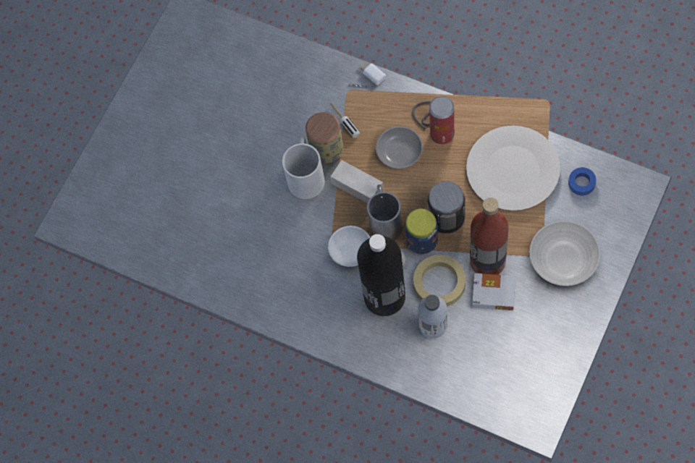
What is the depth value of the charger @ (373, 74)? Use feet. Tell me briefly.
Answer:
I'd estimate 10.9 ft.
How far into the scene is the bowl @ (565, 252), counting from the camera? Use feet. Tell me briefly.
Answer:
Looks like 10.3 ft.
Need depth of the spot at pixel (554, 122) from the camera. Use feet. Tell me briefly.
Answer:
Its depth is about 13.9 ft.
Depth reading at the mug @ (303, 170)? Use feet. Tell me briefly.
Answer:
Estimated at 10.7 ft.
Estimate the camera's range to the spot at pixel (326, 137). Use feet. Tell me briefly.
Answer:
Roughly 10.4 ft from the viewpoint.
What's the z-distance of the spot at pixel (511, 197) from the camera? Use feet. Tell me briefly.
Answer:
About 10.5 ft.
